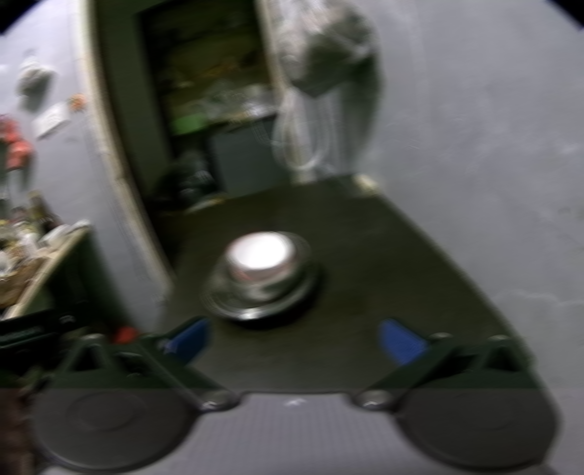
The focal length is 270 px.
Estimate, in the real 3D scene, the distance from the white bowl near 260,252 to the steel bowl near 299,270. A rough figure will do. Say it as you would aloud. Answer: Six centimetres.
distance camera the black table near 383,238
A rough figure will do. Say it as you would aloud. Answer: Forty-seven centimetres.
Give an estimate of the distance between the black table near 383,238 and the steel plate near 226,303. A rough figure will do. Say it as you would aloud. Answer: Thirty centimetres.
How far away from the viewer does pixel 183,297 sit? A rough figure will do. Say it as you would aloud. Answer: Forty-three centimetres.
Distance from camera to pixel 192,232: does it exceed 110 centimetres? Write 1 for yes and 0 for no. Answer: 0
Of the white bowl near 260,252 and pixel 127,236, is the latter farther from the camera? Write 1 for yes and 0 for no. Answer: 1
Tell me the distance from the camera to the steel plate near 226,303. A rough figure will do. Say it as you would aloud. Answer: Thirty-six centimetres.
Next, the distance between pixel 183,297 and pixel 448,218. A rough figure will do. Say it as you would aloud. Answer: Forty-six centimetres.
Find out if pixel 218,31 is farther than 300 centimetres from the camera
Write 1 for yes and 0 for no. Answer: 0
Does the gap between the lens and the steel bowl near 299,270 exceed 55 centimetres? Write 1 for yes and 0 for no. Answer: 0
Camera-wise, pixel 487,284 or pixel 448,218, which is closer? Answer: Pixel 487,284.
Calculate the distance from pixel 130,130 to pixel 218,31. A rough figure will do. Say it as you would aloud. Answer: One hundred two centimetres.
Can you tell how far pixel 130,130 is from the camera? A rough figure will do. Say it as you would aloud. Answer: One hundred fifty-four centimetres.
